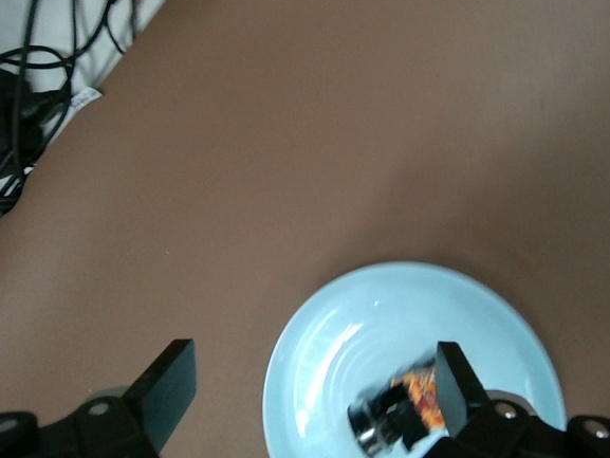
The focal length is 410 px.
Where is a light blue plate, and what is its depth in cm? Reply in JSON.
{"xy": [382, 315], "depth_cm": 27.6}
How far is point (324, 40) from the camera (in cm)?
31.6
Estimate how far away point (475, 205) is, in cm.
28.1
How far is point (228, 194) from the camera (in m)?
0.32
